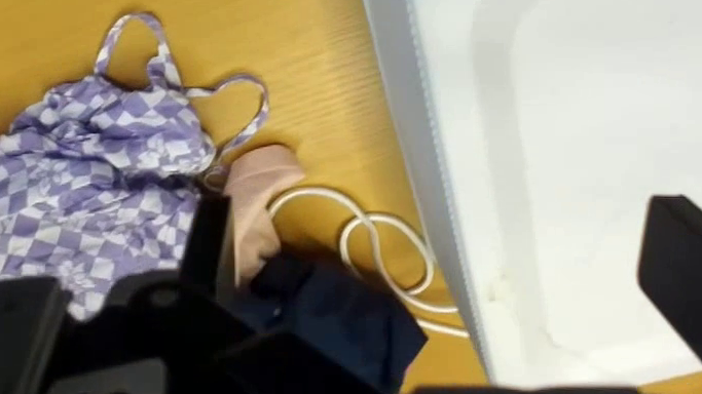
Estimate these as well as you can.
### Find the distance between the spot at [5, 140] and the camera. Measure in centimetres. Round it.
48 centimetres

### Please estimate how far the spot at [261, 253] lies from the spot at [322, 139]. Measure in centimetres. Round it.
10 centimetres

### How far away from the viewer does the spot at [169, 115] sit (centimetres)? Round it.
48 centimetres

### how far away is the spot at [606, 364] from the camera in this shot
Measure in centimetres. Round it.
52 centimetres

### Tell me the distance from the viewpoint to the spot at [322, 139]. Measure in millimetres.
557 millimetres

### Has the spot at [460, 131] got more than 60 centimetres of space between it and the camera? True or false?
False

